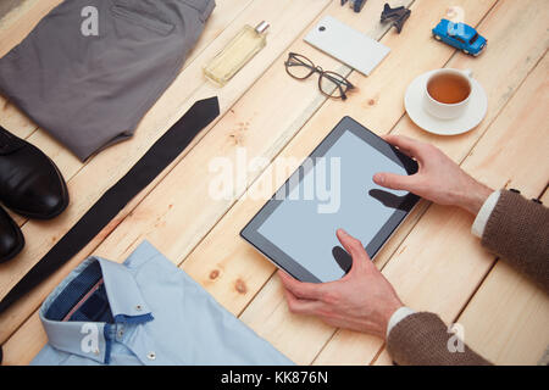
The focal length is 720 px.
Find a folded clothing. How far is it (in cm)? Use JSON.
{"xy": [143, 319], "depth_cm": 111.2}
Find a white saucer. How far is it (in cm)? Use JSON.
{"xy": [444, 124], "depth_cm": 119.1}
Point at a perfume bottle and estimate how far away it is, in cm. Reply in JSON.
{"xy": [237, 54], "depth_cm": 130.1}
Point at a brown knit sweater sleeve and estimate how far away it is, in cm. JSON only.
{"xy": [427, 344], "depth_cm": 103.8}
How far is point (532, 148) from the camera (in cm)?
118.7
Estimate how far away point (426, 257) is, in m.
1.136
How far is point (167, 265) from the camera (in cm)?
115.7
